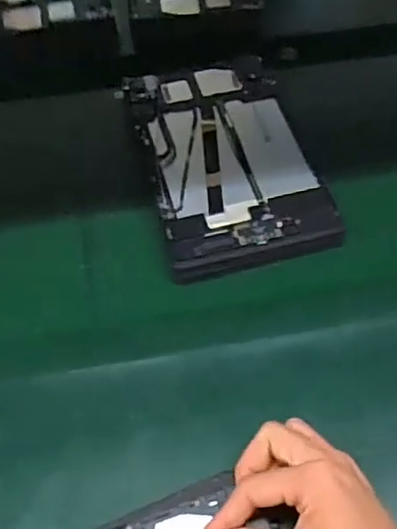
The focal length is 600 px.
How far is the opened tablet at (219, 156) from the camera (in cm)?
56.8
